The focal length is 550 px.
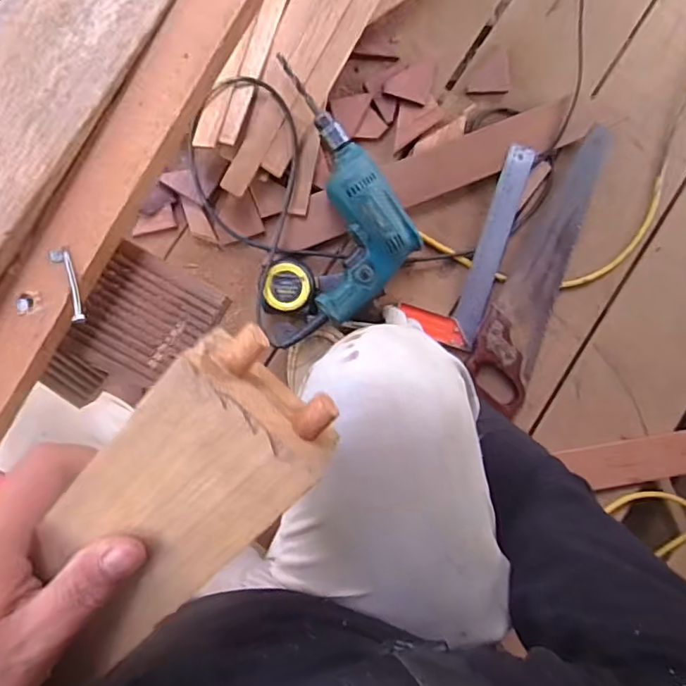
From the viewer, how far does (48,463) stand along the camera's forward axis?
25.0 centimetres

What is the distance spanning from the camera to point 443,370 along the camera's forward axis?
36.8 cm

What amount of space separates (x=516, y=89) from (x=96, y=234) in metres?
0.721

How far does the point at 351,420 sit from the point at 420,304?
47.4 cm

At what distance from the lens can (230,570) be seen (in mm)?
468

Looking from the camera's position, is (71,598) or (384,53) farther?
(384,53)

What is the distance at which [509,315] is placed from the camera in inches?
31.95

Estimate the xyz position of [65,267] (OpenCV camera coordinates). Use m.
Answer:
(-0.136, -0.037, 0.268)

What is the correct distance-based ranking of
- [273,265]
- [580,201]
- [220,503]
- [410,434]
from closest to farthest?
[220,503], [410,434], [273,265], [580,201]

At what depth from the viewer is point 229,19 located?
0.902 feet

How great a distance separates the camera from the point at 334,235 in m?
0.754

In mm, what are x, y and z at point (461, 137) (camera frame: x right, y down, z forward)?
(171, -296, 791)

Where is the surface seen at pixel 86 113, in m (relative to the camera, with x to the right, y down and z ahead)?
(-0.123, -0.109, 0.261)

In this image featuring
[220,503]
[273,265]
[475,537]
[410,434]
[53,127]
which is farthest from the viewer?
[273,265]

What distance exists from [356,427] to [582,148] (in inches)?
26.72

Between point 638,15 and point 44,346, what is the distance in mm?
971

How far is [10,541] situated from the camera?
0.231 meters

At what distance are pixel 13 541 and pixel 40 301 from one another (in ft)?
0.364

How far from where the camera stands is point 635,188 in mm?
831

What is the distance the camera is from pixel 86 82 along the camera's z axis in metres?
0.261

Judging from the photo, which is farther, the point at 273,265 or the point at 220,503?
the point at 273,265

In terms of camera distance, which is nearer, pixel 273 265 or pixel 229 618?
pixel 229 618

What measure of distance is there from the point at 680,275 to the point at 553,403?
0.898 ft
